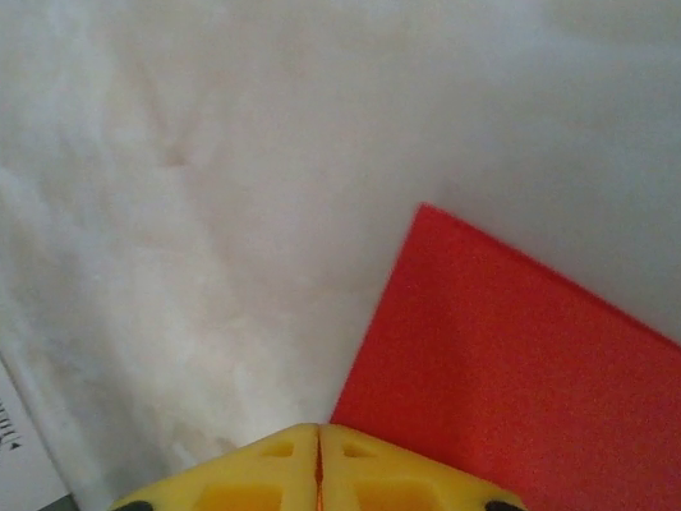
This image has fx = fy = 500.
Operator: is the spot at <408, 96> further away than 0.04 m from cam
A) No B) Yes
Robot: B
